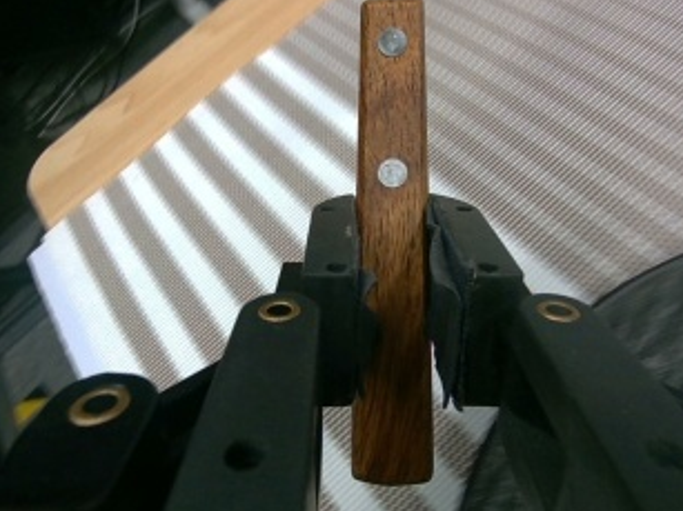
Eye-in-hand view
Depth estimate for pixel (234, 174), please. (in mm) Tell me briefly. Maybe 223 mm.
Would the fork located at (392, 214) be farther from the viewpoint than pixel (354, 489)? No.
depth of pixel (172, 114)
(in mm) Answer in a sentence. I'd estimate 282 mm.
